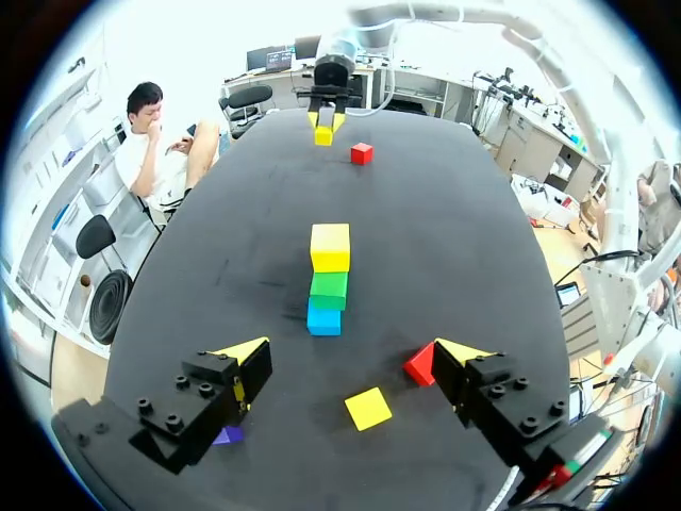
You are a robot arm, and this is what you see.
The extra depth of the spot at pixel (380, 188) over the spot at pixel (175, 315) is 0.135 metres.
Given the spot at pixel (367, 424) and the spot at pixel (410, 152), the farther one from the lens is the spot at pixel (410, 152).
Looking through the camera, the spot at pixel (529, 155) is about 1.255 metres away.
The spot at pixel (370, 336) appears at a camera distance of 0.223 metres.
